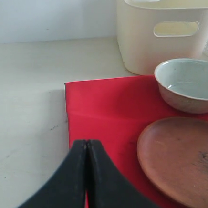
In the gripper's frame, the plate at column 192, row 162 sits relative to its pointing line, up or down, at 4.5 inches down.
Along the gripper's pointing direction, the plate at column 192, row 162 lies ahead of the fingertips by 5.8 inches.
